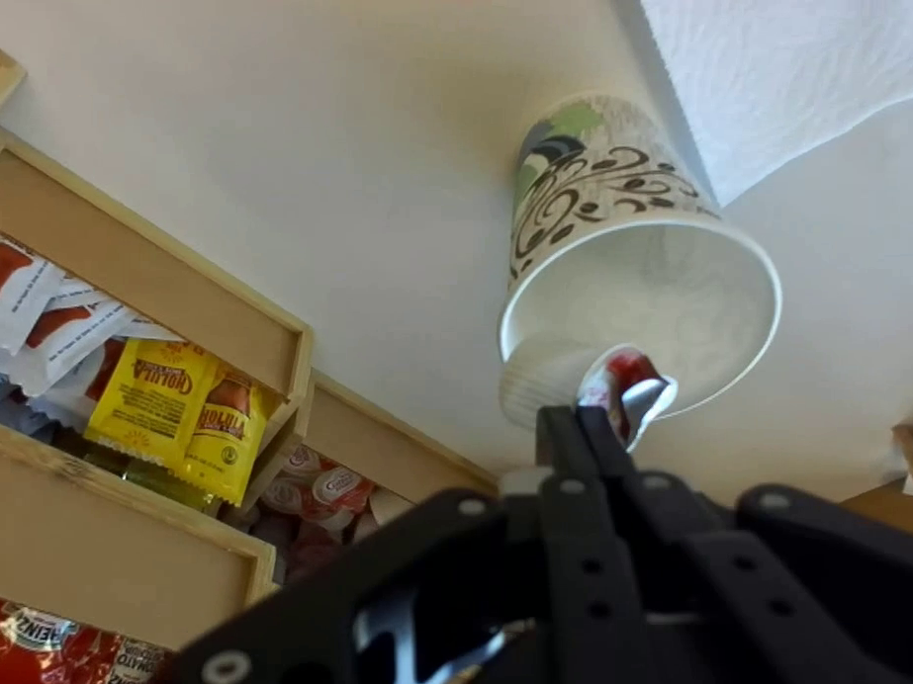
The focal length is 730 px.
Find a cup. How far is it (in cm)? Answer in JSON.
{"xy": [641, 275], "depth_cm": 29.9}
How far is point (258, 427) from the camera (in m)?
0.348
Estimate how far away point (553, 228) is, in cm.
22.5
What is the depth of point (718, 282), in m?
0.255
